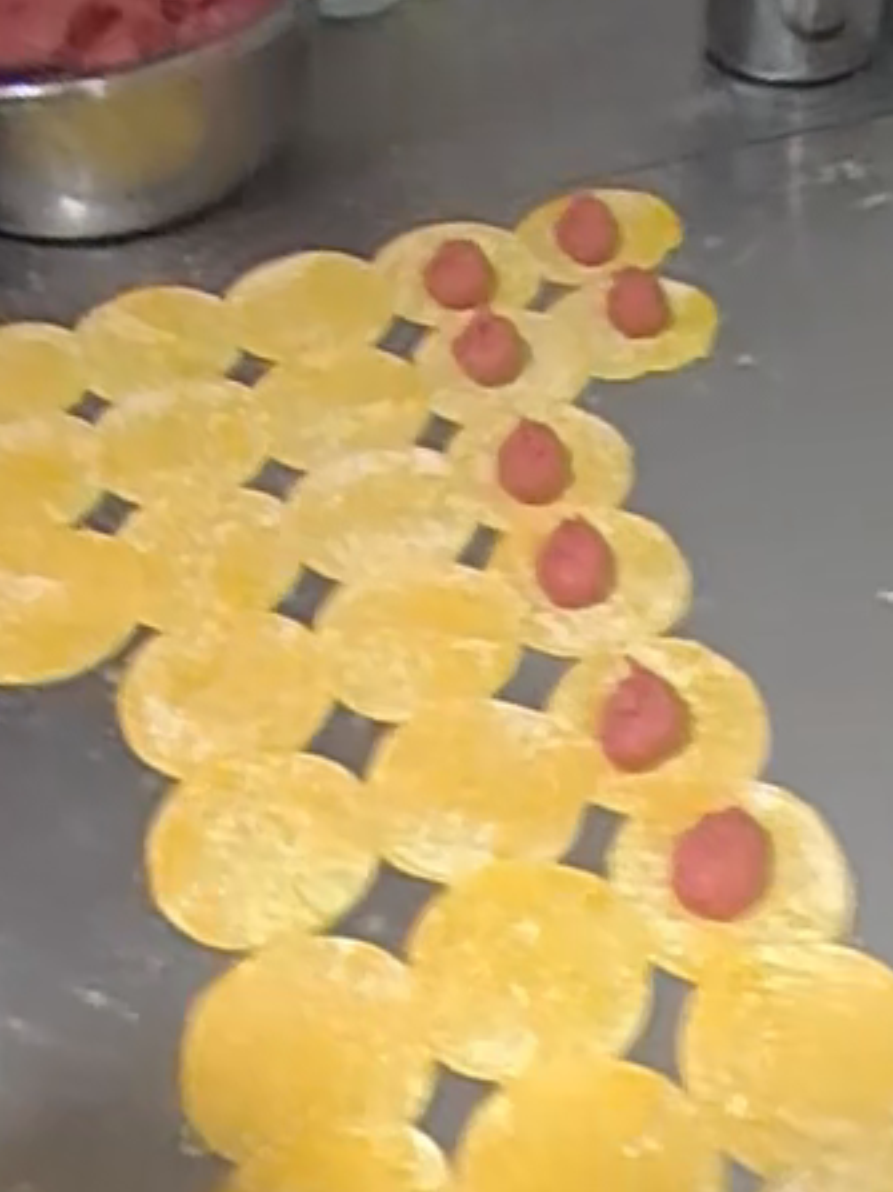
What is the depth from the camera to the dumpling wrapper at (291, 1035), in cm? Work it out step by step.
Opposite edges: (178, 1058), (434, 1059)
True size across the view ≈ 8.8 cm
Apparent size = √((434 - 178)² + (1059 - 1058)²) = 256 px
Focal length ≈ 1630 px
Depth = focal length · true size / apparent size = 1630 · 8.8 / 256 = 56.0 cm
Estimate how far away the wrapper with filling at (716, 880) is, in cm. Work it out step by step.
Opposite edges: (620, 891), (831, 832)
True size across the view ≈ 8.0 cm
Apparent size = √((831 - 620)² + (891 - 832)²) = 219 px
Depth = focal length · true size / apparent size = 1630 · 8.0 / 219 = 59.5 cm
